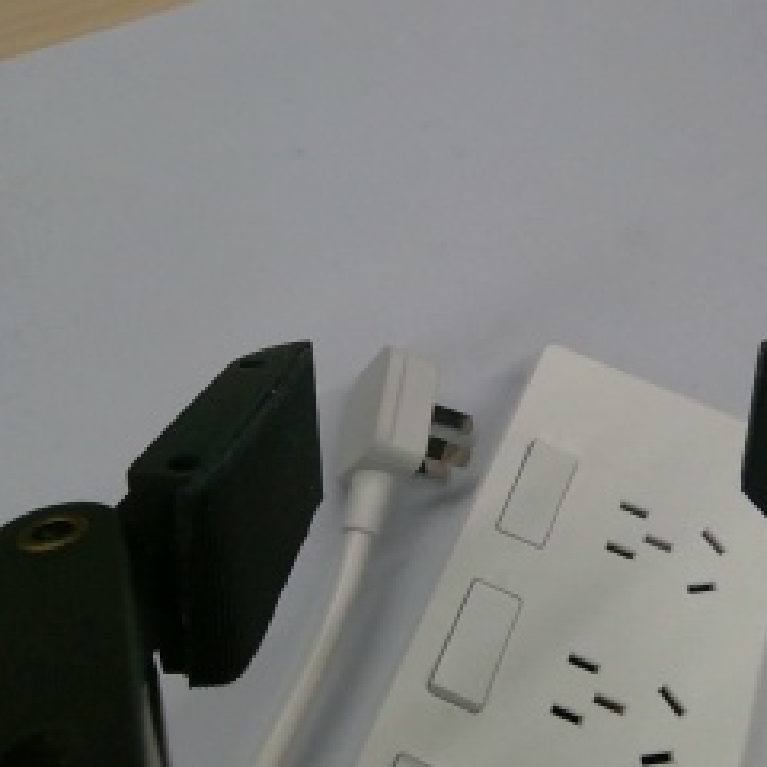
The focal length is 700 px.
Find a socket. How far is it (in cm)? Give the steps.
Pixel: (586, 650)
Edge pixels: (453, 553), (755, 677)
Span in pixels = √((755 − 453)² + (677 − 553)²) = 326 px
Real span ≈ 8.3 cm
Distance = focal length × real span / span in pixels = 700 × 8.3 / 326 = 17.8 cm
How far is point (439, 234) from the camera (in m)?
0.267
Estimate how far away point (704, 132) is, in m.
0.309
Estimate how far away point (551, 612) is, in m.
0.178
